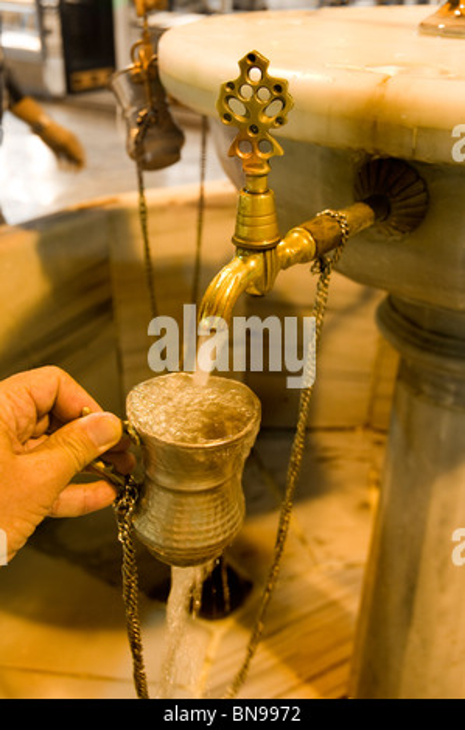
At its longest, the engraved brass cup at x=192, y=476 measures roughly 4.1 in.
